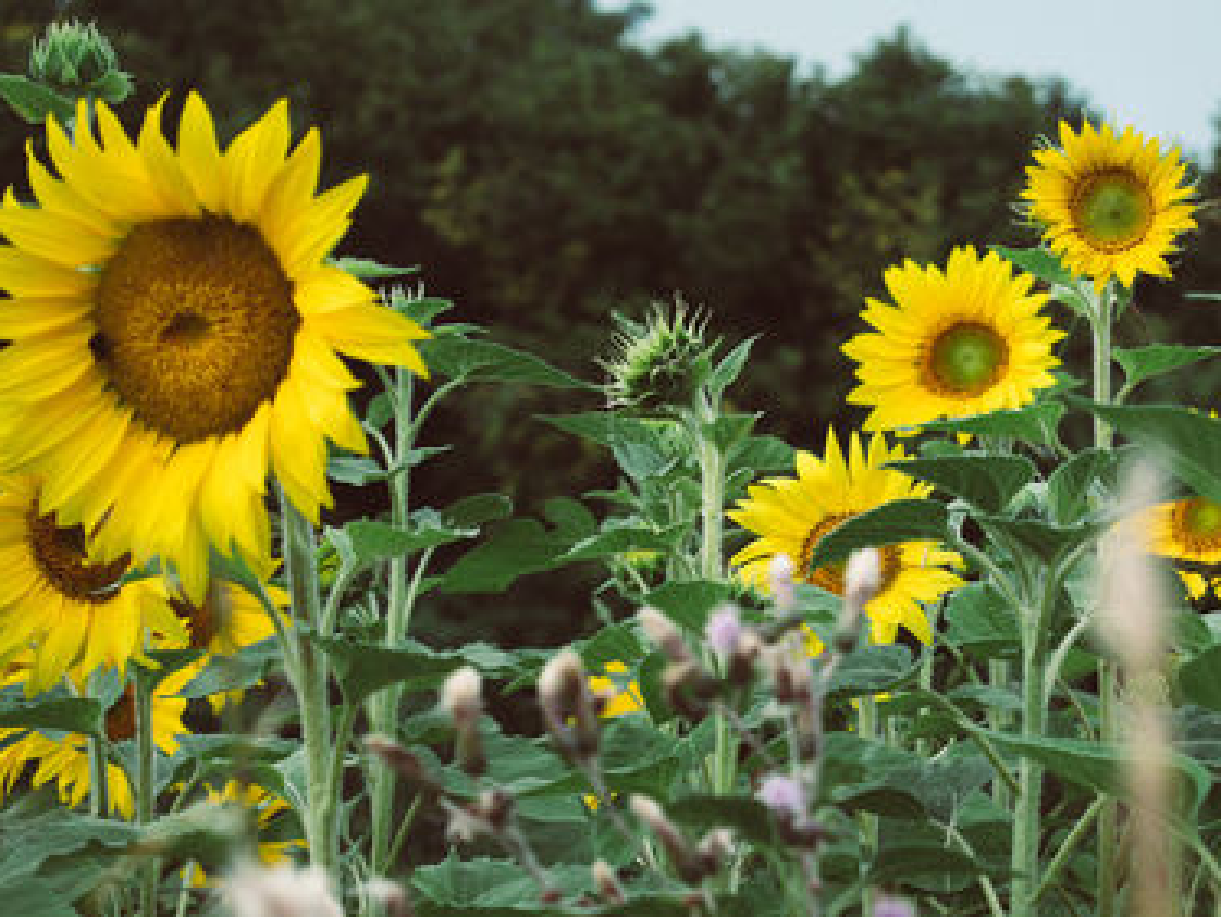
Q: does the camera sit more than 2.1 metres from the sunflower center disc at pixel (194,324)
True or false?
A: false
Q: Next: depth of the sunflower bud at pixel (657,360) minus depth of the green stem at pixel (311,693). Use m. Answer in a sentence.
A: Seen from the camera, the sunflower bud at pixel (657,360) lies further off than the green stem at pixel (311,693) by about 0.277 metres.
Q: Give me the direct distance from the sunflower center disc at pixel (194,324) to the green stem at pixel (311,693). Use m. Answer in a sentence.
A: The Euclidean distance from the sunflower center disc at pixel (194,324) to the green stem at pixel (311,693) measures 0.173 metres.
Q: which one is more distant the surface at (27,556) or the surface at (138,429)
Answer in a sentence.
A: Of the surface at (27,556) and the surface at (138,429), the one with the larger depth is the surface at (27,556).
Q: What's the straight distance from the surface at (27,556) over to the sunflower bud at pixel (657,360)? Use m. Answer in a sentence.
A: The direct distance between the surface at (27,556) and the sunflower bud at pixel (657,360) works out to 0.331 metres.
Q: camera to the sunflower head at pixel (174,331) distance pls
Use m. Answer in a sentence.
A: Measured from the camera, the sunflower head at pixel (174,331) is 1.096 metres away.
